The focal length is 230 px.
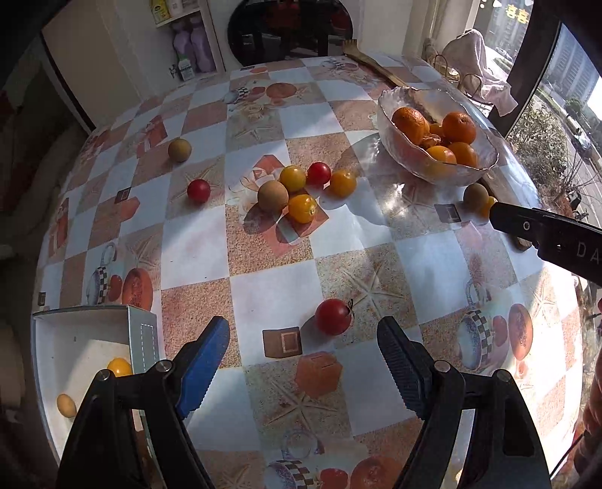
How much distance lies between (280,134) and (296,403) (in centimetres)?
24.4

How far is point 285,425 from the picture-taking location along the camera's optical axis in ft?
0.42

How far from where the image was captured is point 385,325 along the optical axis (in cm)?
10.2

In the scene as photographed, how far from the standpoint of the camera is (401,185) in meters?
0.19

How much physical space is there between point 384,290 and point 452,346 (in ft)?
0.23

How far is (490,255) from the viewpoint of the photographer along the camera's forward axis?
0.16 meters

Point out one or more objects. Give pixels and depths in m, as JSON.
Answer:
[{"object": "red tomato", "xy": [333, 317], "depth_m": 0.134}]

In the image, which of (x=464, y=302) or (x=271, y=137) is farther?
(x=271, y=137)

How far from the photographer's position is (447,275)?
15.9 centimetres

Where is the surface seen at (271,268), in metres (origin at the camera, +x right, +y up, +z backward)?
(-0.023, -0.008, -0.168)

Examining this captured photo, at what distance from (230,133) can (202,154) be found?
41 millimetres

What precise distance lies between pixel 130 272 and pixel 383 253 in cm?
22.2

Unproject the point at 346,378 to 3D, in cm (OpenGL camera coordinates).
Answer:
(2.9, -8.1, -13.7)

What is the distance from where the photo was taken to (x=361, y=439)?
0.392 ft

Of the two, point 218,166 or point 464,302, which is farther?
point 218,166

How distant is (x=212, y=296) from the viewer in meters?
0.16

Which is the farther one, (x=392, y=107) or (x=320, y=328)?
(x=392, y=107)

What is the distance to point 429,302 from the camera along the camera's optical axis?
15.2 cm
